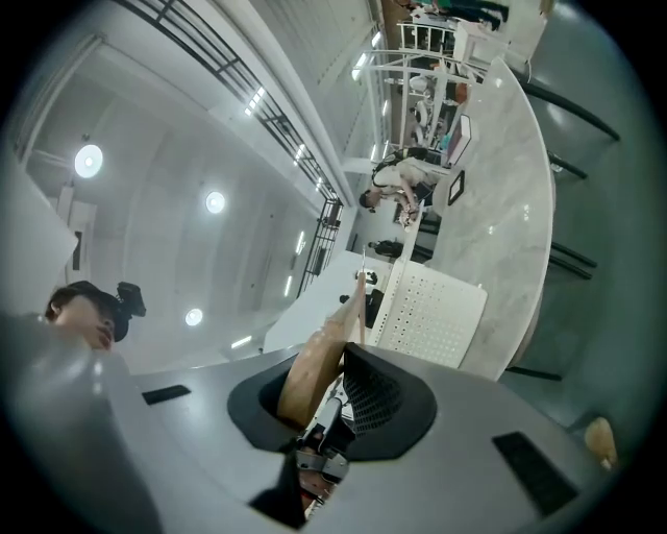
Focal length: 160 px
How far is the surface at (331, 229) from me, looking through this camera?
[A] 19.6 feet
[B] 39.4 feet
[A]
What's the depth of the surface at (461, 151) in this frame?
[A] 1.8 feet
[B] 3.2 feet
[A]
I need the actual distance from the surface at (305, 127) to the surface at (324, 169), not the on-screen one.
[A] 4.0 feet
[B] 2.1 feet
[C] 1.1 feet
[D] 7.5 feet
[A]
How far from the surface at (325, 302) is the surface at (338, 294)?
[A] 1.3 feet
[B] 0.7 feet
[A]
Which is the more faraway one, the surface at (324, 169) or the surface at (305, 127)?
[A] the surface at (305, 127)
[B] the surface at (324, 169)
[B]
Estimate the camera's range to the surface at (351, 278).
[A] 4.3 feet
[B] 12.8 feet
[C] 2.5 feet
[D] 7.4 feet
[B]
The surface at (331, 229) and the surface at (351, 278): distance?
[A] 4.3 feet
[B] 8.9 feet
[C] 1.0 feet
[D] 2.1 feet
[B]
what is distance of the surface at (338, 294) to the camera
[A] 13.0 feet
[B] 25.5 feet
[A]
